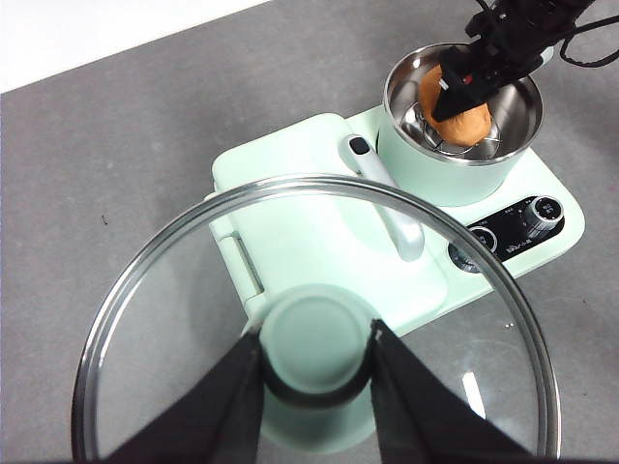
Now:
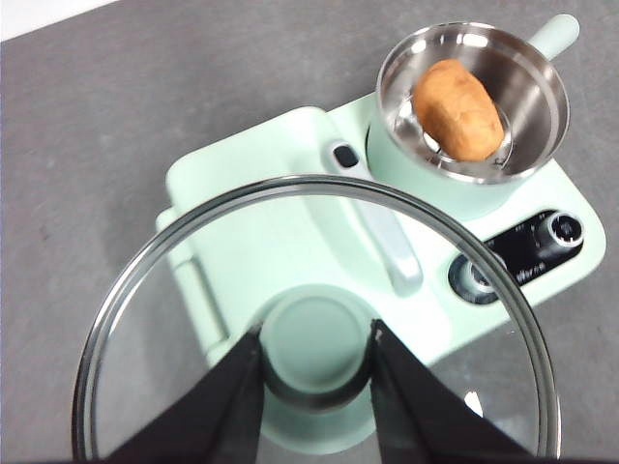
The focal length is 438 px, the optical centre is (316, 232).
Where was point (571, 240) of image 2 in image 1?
[552, 218]
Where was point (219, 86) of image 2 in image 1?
[251, 103]
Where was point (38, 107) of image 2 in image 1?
[99, 121]
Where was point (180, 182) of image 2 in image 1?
[223, 170]
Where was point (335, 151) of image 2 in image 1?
[350, 142]
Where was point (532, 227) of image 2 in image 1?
[519, 210]
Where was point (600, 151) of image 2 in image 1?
[581, 154]
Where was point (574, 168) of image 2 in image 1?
[558, 168]
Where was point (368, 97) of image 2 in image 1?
[378, 107]
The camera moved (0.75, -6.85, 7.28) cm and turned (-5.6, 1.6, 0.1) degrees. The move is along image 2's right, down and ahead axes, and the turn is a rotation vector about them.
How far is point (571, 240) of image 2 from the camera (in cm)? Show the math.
Same point in image 1: (552, 218)
Lens distortion: small
Without the rotation = (552, 218) rotated by (5.6, -1.6, -0.1) degrees = (538, 175)
Shift in y = 175 - 240 = -65 px
Pixels from centre = 175 - 232 = -57 px
Depth = (focal length × move down - pixels from centre × move ahead) / shift = (438 × (-6.85) - (-57) × 7.28) / (-65) = (-3000.3 - (-414.96)) / (-65) = -2585.34 / (-65) = 39.8 cm
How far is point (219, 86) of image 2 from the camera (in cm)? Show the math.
Same point in image 1: (251, 103)
Lens distortion: small
Without the rotation = (251, 103) rotated by (5.6, -1.6, -0.1) degrees = (236, 54)
Shift in y = 54 - 86 = -32 px
Pixels from centre = 54 - 232 = -178 px
Depth = (focal length × move down - pixels from centre × move ahead) / shift = (438 × (-6.85) - (-178) × 7.28) / (-32) = (-3000.3 - (-1295.84)) / (-32) = -1704.46 / (-32) = 53.3 cm
